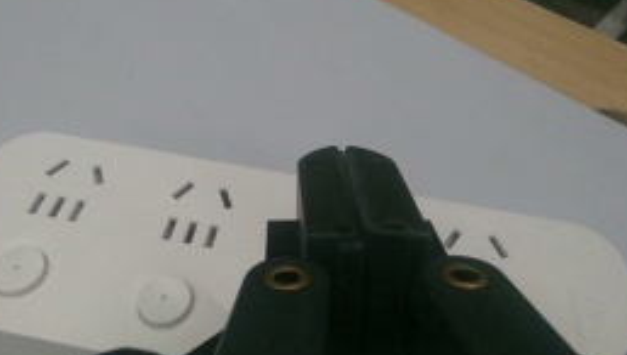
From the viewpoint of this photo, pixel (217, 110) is 9.1 inches away.
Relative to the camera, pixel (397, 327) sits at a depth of 3.1 inches.
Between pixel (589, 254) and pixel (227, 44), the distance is 7.2 inches.
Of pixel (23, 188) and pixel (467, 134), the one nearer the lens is pixel (23, 188).
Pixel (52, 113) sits 8.7 inches from the camera.
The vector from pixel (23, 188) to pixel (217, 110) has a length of 3.7 inches.
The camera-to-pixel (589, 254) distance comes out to 6.4 inches.
